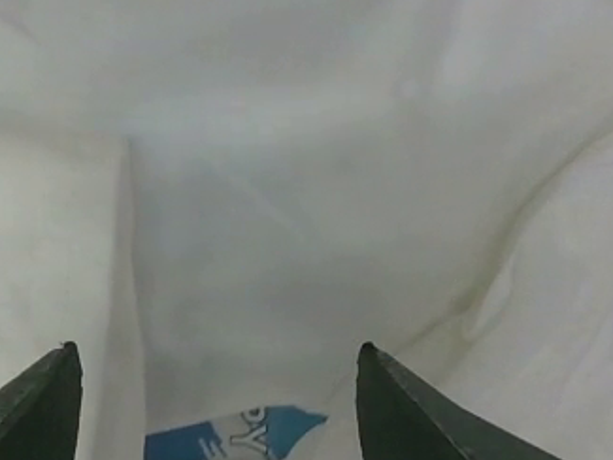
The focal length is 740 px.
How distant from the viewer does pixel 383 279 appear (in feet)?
0.764

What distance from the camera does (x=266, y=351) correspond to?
0.227 meters

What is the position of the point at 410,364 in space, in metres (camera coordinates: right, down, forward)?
(0.033, 0.043, 0.240)

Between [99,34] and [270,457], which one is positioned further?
[270,457]

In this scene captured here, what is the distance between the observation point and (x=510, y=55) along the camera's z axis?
0.756 ft

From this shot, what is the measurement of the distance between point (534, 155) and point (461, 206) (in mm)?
29

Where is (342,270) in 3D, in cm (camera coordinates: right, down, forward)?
(1.0, 1.3, 22.8)

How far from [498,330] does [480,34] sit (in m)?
0.090

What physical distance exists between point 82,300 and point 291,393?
0.255ft

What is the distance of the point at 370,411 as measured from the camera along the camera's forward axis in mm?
138

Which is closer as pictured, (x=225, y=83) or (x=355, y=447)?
(x=225, y=83)

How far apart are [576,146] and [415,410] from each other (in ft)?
0.536

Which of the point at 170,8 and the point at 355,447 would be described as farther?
the point at 355,447

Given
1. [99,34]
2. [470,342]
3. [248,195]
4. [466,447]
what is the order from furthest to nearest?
[470,342] > [248,195] > [99,34] > [466,447]

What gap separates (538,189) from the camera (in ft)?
0.808

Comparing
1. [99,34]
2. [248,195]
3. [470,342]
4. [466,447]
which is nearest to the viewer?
[466,447]

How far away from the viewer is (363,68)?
21.6 cm

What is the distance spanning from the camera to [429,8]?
218mm

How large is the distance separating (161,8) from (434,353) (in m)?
0.134

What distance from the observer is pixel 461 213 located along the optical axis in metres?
0.238

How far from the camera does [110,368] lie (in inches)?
7.73

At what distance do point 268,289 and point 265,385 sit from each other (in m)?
0.032

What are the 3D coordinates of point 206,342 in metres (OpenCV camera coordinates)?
(-0.030, 0.034, 0.220)
